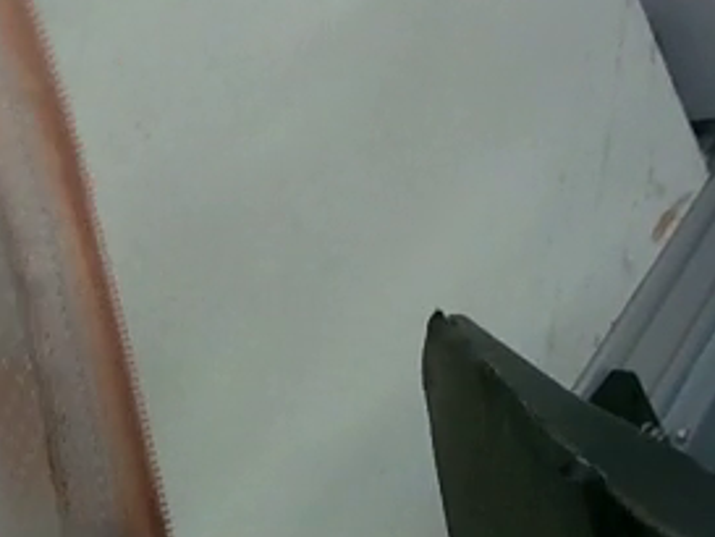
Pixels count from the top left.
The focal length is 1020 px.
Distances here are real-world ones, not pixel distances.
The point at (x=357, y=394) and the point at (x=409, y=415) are 33 mm apart.
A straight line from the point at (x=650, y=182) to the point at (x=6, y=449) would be 388 mm long.
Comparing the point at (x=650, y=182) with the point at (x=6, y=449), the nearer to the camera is the point at (x=6, y=449).
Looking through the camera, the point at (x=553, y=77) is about 513 mm away.
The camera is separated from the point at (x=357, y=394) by 419 mm.
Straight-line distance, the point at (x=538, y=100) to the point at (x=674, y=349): 169 mm.
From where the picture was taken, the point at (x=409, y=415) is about 440 mm away.
